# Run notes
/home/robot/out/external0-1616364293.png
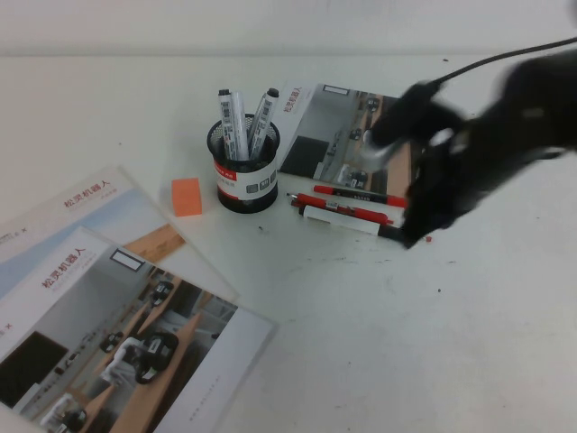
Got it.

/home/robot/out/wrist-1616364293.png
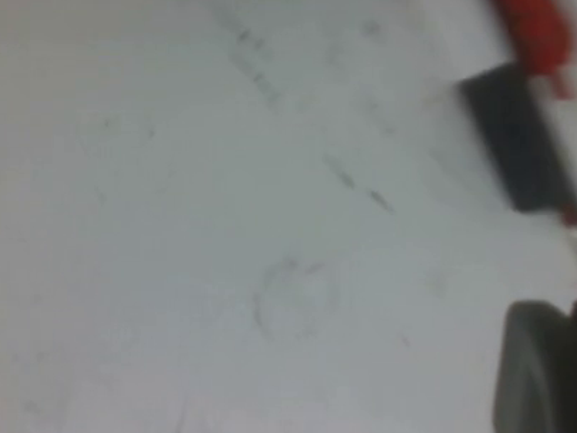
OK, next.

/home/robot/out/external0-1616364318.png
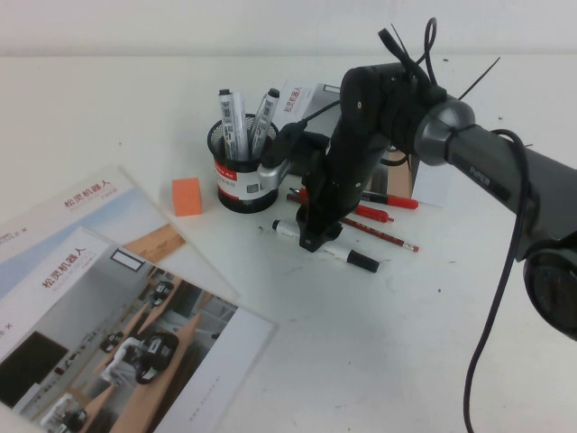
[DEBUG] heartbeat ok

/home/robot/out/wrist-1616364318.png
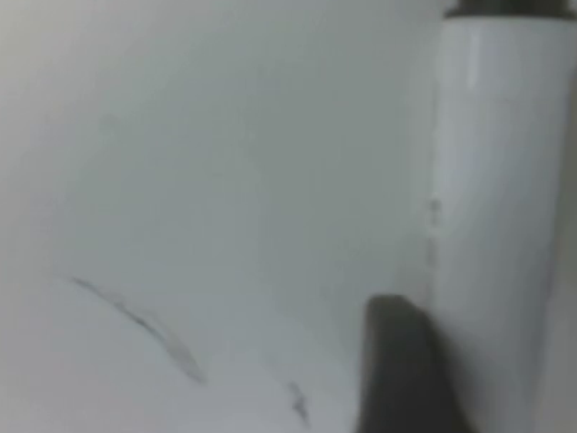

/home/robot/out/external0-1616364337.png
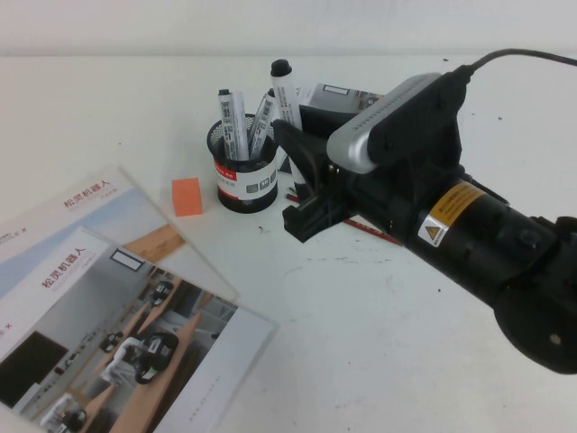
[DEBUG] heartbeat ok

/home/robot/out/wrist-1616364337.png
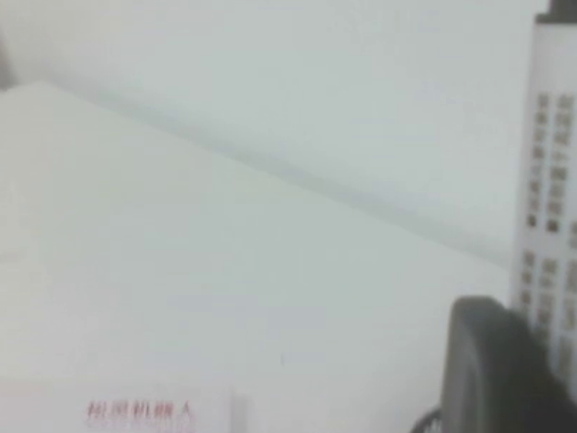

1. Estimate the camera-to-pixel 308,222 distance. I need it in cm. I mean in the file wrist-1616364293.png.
About 22.5 centimetres
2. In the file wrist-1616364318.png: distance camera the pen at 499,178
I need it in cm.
About 11.3 centimetres
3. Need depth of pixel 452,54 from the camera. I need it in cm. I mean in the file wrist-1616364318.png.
About 11.4 centimetres
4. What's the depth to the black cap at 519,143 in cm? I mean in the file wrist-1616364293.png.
About 23.1 centimetres
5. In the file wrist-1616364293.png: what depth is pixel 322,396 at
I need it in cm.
About 22.3 centimetres
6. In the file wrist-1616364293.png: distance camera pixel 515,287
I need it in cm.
About 23.5 centimetres
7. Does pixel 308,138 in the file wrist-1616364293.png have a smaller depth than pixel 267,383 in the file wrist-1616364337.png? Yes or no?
Yes
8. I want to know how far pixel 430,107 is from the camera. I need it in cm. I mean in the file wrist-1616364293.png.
About 23.4 centimetres
